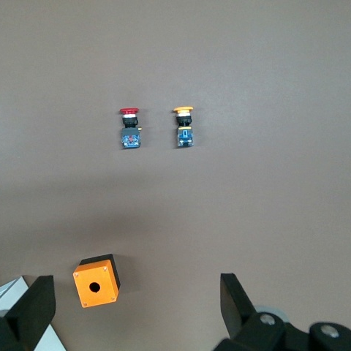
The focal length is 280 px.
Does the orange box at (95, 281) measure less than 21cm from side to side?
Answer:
yes
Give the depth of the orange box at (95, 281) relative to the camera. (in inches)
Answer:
22.4in
